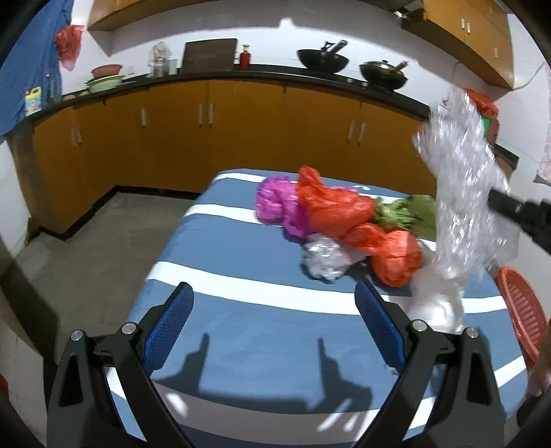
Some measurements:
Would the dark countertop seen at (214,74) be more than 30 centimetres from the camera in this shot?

Yes.

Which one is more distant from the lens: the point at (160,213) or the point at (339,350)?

The point at (160,213).

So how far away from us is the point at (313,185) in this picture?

Approximately 24.4 centimetres.

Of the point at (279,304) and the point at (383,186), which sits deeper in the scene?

The point at (383,186).

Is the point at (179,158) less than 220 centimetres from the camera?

Yes.

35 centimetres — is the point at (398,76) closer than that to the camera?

No.

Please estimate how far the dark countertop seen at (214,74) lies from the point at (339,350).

Approximately 111.7 centimetres.

